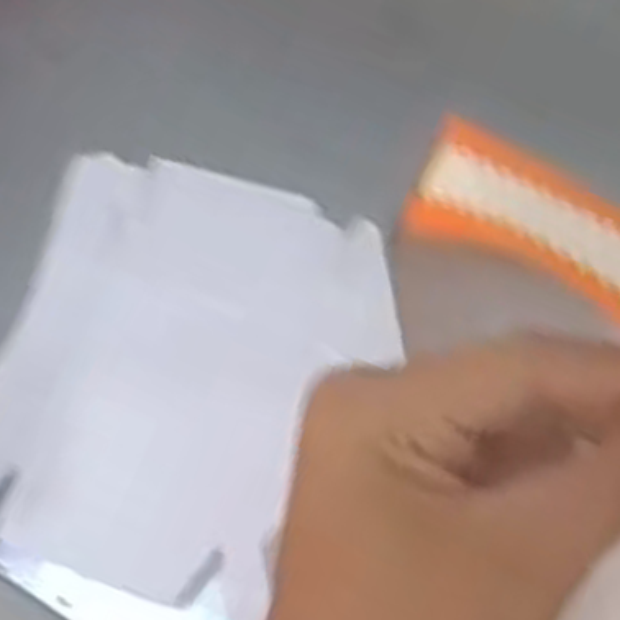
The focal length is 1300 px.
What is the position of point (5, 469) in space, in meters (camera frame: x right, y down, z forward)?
(-0.147, 0.076, 0.650)

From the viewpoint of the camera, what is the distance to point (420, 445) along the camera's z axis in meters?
0.299

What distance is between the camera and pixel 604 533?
0.295 m

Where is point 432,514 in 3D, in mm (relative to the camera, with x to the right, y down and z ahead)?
(27, 45, 296)

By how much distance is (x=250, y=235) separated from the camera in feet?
2.210

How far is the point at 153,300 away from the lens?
66.9cm

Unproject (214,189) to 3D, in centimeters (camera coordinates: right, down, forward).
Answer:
(-5.0, -6.3, 67.5)

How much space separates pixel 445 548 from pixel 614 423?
0.157ft

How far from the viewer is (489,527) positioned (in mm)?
295

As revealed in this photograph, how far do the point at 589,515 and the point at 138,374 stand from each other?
40.1 cm

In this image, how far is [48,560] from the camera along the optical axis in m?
0.650

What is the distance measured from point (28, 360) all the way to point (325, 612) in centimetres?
38.6

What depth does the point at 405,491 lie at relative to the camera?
29.7 centimetres

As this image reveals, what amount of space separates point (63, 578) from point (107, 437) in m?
0.069

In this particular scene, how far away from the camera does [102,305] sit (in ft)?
2.184

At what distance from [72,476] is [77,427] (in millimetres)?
24

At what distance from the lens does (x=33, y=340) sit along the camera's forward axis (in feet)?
2.168
